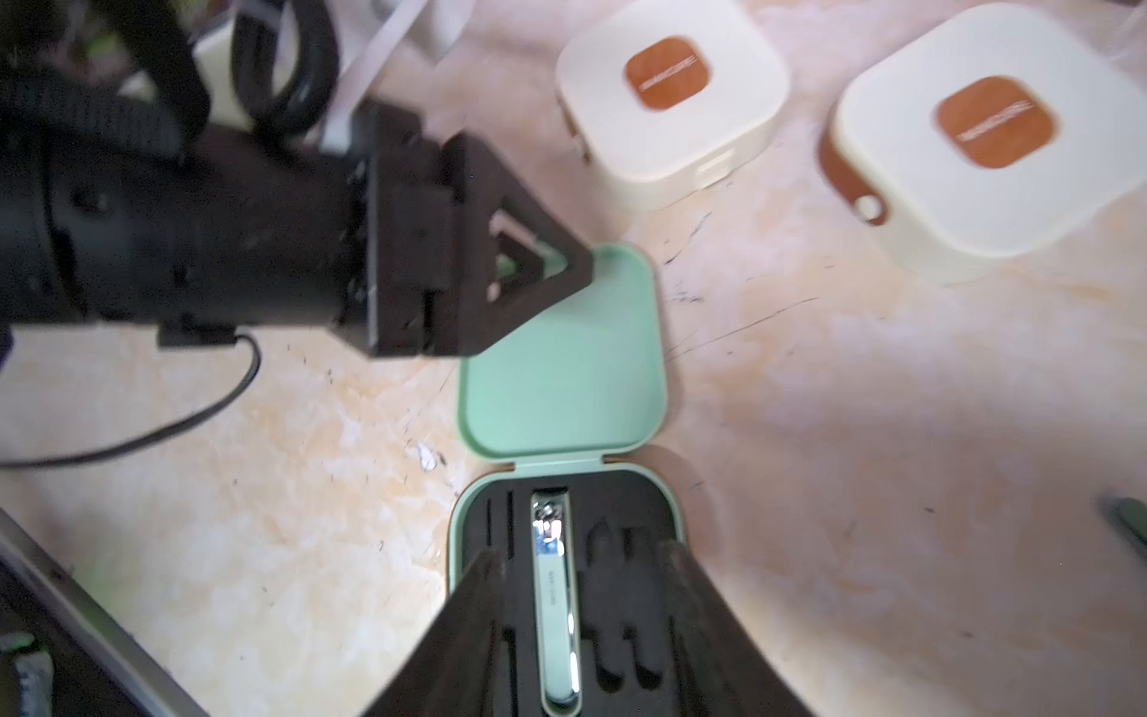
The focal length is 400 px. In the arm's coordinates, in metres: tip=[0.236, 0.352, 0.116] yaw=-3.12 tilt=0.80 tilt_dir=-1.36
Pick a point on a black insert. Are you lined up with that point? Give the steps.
Black insert: at (620, 496)
Going straight down, the gripper lands at: (614, 541)
Offset right in the picture ≈ 0.003 m
Offset up in the picture ≈ 0.018 m
Picture right, in the arm's axes = (cos(yaw), sin(yaw)) = (cos(-3.12), sin(-3.12)) = (-1.000, -0.022)
Picture up, in the arm's axes = (-sin(yaw), cos(yaw)) = (0.022, -1.000)
Move = offset right × picture right + offset up × picture up = 0.003 × (-1.000, -0.022) + 0.018 × (0.022, -1.000) = (-0.003, -0.018) m
Goal = tip + move = (0.236, 0.352) + (-0.003, -0.018) = (0.233, 0.334) m
Distance to move = √((-0.003)² + (-0.018)²) = 0.018 m
Lined up (within 0.02 m)? 0.018 < 0.02, so yes
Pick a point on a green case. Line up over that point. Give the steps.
Green case: at (460, 527)
Going straight down, the gripper lands at: (614, 541)
Offset right in the picture ≈ -0.075 m
Offset up in the picture ≈ 0.004 m
Picture right, in the arm's axes = (cos(yaw), sin(yaw)) = (cos(-3.12), sin(-3.12)) = (-1.000, -0.022)
Picture up, in the arm's axes = (-sin(yaw), cos(yaw)) = (0.022, -1.000)
Move = offset right × picture right + offset up × picture up = -0.075 × (-1.000, -0.022) + 0.004 × (0.022, -1.000) = (0.075, -0.002) m
Goal = tip + move = (0.236, 0.352) + (0.075, -0.002) = (0.311, 0.350) m
Distance to move = √(0.075² + (-0.002)²) = 0.075 m
Lined up before the move (within 0.02 m)? 0.075 ≥ 0.02, so no
